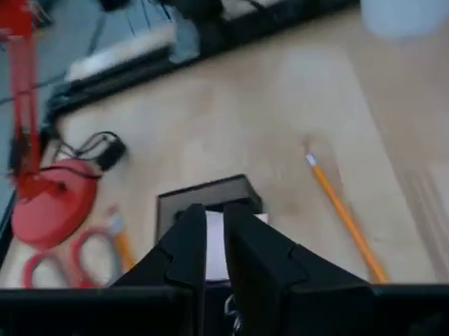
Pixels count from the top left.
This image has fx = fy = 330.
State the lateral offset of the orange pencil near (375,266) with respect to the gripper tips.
5.9 in right
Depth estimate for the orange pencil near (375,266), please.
10.6 in
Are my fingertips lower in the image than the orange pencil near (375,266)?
no
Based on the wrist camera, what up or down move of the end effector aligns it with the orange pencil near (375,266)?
4.8 in down
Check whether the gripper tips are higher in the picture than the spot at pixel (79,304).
yes
